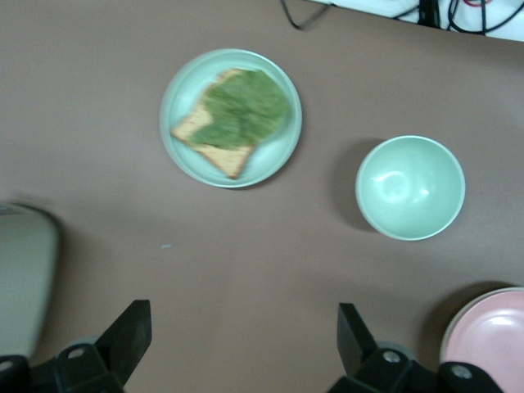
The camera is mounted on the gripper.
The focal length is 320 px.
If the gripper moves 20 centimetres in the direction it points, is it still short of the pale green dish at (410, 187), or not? yes
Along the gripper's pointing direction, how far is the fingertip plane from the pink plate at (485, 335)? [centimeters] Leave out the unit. 25.5
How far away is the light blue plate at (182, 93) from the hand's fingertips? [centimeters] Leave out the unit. 39.1
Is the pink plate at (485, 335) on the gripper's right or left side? right
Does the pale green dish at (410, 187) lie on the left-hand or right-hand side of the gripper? right
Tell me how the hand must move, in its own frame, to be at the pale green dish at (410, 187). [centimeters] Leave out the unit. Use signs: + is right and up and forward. 21.5, 5.4, 28.6
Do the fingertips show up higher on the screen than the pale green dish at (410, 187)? no
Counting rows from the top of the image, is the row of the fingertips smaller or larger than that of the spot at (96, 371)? smaller
